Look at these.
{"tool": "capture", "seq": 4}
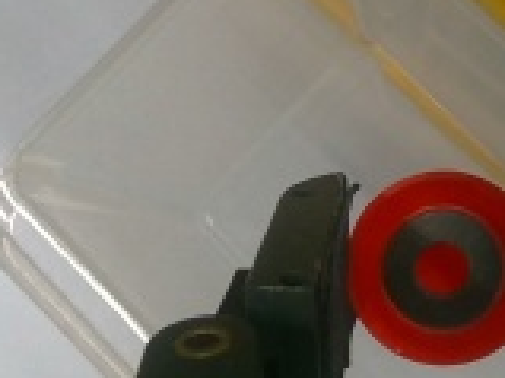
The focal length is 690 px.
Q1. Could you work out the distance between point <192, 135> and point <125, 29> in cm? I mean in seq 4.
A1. 5.8

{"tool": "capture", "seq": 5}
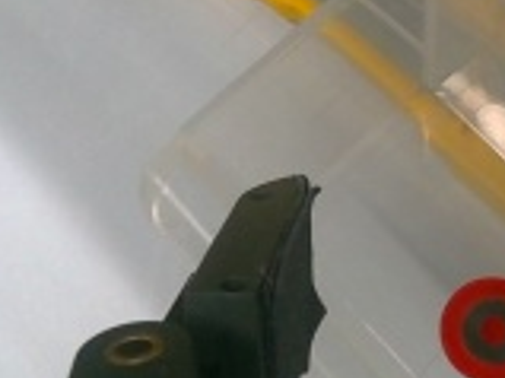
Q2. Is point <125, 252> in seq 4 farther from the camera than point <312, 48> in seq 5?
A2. Yes.

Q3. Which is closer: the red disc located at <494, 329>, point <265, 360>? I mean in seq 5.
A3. point <265, 360>

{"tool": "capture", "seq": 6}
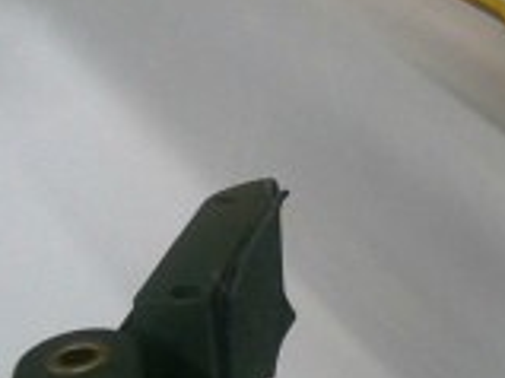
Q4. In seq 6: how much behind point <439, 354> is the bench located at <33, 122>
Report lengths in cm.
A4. 10.4

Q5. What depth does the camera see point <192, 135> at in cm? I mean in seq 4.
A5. 31.5

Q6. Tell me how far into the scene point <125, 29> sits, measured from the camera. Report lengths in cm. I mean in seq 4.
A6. 32.9

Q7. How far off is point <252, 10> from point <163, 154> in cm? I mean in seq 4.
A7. 7.5

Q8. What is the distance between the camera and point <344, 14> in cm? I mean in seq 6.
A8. 33.1

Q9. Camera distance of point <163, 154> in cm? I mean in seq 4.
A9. 31.6

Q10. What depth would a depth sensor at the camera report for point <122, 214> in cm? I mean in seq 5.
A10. 34.2

